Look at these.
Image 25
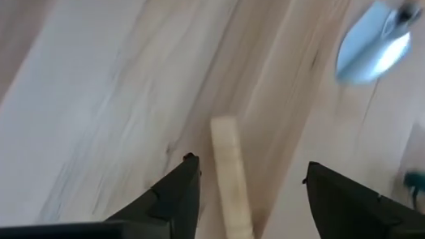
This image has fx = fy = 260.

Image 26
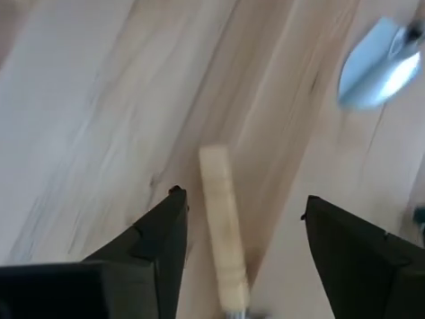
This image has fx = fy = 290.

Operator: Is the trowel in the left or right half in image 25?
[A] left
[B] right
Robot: B
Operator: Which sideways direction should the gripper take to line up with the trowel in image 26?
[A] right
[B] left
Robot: A
